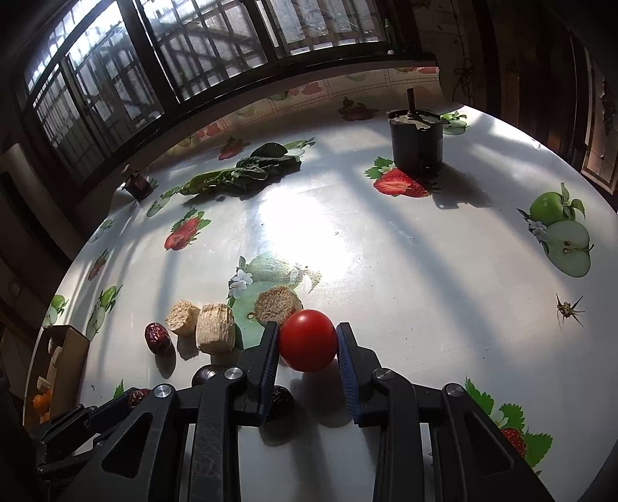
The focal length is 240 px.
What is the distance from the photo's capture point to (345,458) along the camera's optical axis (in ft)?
0.291

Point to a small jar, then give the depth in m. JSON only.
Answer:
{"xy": [136, 184], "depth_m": 0.467}

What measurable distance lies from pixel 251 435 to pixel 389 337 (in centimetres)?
9.8

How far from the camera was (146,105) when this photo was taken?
91.7 cm

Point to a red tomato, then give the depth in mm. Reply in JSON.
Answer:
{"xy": [307, 339], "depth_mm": 103}

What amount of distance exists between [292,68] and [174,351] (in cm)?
112.6

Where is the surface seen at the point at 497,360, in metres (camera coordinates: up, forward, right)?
(-0.052, 0.092, 0.107)

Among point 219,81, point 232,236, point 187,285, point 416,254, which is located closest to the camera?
point 416,254

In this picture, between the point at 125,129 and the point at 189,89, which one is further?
the point at 125,129

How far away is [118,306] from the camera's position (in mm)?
223

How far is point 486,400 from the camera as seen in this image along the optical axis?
0.081 m

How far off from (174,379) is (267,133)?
45.9cm

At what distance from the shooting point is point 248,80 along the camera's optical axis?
2.928 feet

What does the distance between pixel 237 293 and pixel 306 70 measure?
3.517 ft

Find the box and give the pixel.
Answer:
[67, 355]

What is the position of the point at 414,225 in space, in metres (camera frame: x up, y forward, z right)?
(0.033, 0.172, 0.087)

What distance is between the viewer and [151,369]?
0.153 metres

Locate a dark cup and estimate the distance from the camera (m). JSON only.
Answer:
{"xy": [416, 140], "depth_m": 0.187}

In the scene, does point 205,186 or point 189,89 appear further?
point 189,89

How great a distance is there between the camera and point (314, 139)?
0.345 m

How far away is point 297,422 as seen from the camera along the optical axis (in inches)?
4.26
